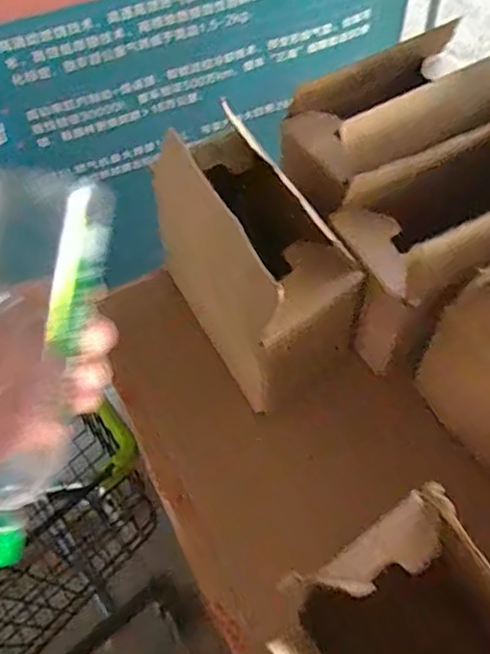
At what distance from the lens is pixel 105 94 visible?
79.4cm

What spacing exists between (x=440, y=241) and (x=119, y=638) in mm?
1031

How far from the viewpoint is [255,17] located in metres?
0.79

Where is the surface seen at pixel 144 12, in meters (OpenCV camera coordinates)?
(-0.118, -0.372, 0.720)

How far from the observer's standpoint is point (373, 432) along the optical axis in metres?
0.60

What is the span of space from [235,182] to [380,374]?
0.710 ft

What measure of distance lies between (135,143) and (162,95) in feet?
0.27

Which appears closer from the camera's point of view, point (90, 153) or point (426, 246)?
point (426, 246)

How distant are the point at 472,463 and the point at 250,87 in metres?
0.59

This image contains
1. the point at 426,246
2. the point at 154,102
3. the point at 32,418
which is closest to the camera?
the point at 32,418

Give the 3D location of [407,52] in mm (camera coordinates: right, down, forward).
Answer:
(154, -260, 583)

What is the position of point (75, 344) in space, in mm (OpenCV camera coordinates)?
(-89, 8, 336)

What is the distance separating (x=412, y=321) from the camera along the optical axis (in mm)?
526

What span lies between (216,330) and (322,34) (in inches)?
19.62

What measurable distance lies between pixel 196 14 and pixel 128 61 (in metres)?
0.10

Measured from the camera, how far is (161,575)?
106.4 cm

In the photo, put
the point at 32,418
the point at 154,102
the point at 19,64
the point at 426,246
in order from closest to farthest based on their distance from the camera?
1. the point at 32,418
2. the point at 426,246
3. the point at 19,64
4. the point at 154,102

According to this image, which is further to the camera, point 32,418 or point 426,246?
point 426,246

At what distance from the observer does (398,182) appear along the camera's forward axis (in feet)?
1.67

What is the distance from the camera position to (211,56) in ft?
2.65

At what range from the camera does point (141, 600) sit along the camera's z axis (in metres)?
1.07

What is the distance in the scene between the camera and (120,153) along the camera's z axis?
2.881 feet
